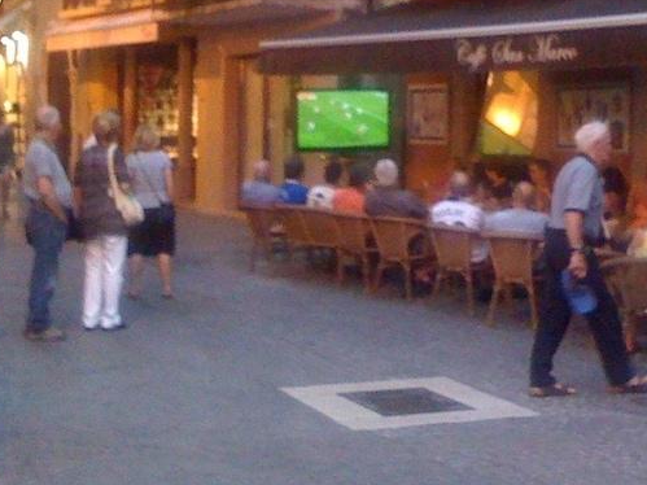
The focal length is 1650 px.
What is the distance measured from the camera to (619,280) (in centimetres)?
1095

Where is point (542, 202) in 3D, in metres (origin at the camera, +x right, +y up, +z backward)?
(2.11, 0.38, -15.76)

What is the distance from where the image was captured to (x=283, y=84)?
2403 centimetres

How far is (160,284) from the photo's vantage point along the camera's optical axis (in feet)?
52.1

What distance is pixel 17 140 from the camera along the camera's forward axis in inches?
1327

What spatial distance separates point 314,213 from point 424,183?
5.10 m

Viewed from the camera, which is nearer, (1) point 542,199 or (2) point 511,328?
(2) point 511,328

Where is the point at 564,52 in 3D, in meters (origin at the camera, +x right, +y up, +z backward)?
(1.88, 1.48, -12.77)

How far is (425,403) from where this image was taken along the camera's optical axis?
9.78 meters

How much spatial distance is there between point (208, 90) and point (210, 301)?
12366mm

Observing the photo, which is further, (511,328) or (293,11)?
(293,11)

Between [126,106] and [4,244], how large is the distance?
10.9 m

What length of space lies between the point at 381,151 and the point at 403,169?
0.51 meters

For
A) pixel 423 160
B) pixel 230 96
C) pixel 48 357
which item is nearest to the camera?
pixel 48 357

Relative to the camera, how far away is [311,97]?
65.1ft

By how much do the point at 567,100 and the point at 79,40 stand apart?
13.0 metres

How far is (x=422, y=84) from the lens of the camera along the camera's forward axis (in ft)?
67.9

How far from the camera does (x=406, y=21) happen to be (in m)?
17.6

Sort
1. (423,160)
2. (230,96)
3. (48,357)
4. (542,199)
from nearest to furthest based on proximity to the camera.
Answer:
(48,357) < (542,199) < (423,160) < (230,96)

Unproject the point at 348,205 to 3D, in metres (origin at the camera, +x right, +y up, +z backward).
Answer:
(0.24, 0.35, -15.79)

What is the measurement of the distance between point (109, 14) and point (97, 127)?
1589cm

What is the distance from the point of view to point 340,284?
15774 millimetres

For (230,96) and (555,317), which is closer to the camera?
(555,317)
